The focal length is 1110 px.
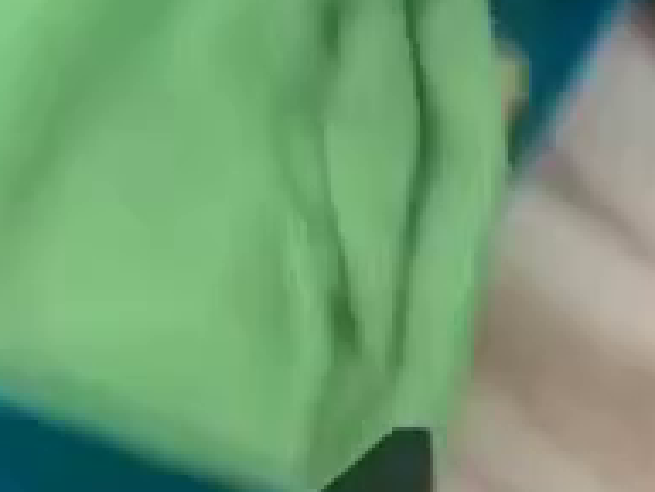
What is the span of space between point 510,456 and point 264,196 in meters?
0.098

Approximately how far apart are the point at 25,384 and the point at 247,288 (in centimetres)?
4.5

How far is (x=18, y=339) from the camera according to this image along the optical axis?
204mm

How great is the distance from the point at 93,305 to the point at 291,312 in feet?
0.115

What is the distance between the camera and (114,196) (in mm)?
202

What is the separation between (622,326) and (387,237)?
0.279ft

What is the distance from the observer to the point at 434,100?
0.670ft

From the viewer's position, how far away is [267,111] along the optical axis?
0.202 metres

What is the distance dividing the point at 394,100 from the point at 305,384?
0.054 m

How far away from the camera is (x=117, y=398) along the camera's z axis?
20.4 cm

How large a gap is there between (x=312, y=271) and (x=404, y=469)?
4.40 inches

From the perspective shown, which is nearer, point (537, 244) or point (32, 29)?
point (32, 29)

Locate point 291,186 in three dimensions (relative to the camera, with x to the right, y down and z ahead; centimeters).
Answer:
(-0.6, -1.1, 20.2)

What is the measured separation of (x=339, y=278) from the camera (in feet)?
0.671

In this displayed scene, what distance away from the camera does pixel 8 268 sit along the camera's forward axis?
20.3cm

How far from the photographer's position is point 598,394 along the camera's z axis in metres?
0.258

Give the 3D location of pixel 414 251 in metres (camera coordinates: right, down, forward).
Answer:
(0.017, 0.001, 0.204)

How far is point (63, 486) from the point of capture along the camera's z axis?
256mm

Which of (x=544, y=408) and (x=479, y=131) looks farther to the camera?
(x=544, y=408)

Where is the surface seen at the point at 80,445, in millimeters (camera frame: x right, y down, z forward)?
(-55, 45, 256)

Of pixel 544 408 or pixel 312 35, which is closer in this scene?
pixel 312 35
